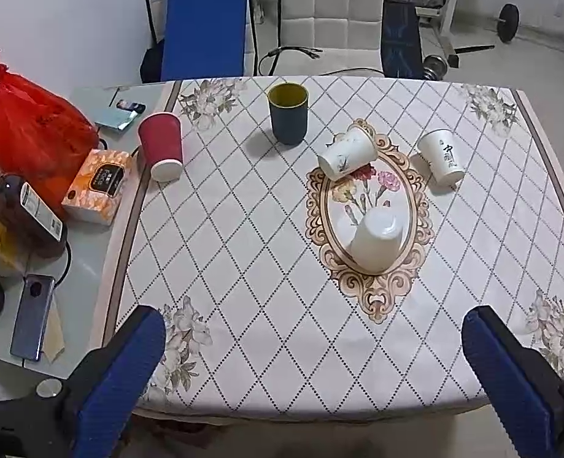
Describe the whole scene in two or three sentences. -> A table with a pale, diamond-patterned floral cloth holds several cups, some upright and some tipped or upside down. To the left is a grey surface with a red plastic bag, an orange and white package, a dark bottle and a phone. Two blue gripper fingers reach in from the bottom corners, and a dumbbell is visible in the background.
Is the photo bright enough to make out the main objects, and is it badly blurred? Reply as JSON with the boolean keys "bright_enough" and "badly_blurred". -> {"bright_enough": true, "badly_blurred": false}
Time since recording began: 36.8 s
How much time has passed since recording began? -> 36.8 seconds
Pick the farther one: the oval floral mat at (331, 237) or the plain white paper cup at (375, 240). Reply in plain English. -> The oval floral mat is further.
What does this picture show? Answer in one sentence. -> It shows a gripper's view of several cups on a table covered with a patterned floral cloth, with household items off to the left.
